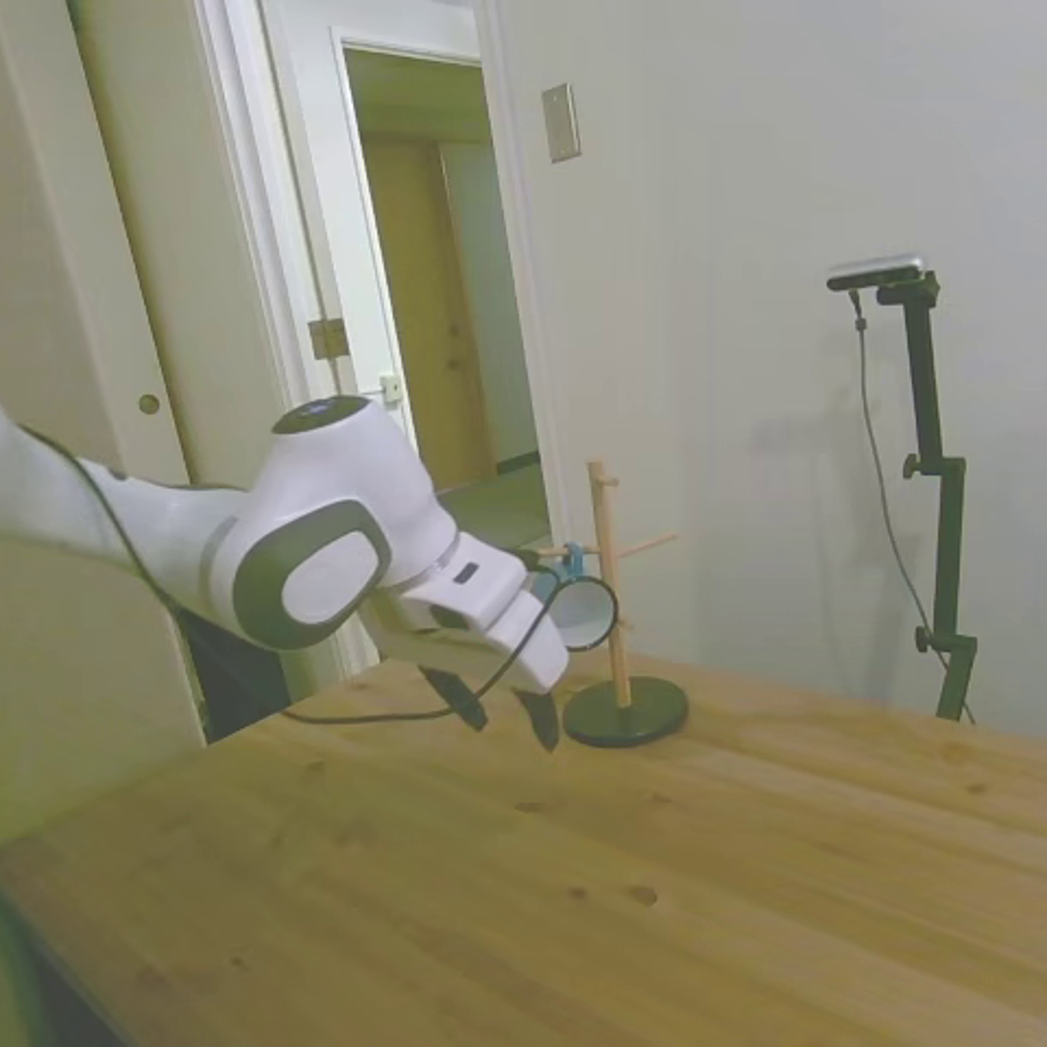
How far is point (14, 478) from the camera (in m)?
0.464
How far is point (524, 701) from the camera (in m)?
0.705
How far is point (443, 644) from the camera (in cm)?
69.7
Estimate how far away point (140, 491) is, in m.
0.587
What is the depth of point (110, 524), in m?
0.569
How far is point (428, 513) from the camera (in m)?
0.628
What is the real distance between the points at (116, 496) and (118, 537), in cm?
2.8
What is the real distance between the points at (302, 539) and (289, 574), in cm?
2.4
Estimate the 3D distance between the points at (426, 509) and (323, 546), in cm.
9.4
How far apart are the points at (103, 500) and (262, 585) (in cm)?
13.1
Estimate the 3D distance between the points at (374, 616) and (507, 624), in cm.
15.8
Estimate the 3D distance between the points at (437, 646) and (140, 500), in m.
0.245
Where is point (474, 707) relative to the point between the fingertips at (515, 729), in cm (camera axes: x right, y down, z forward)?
-4.0, -1.7, 1.3
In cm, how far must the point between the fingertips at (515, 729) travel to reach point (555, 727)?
5.1
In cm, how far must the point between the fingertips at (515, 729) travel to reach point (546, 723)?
5.9
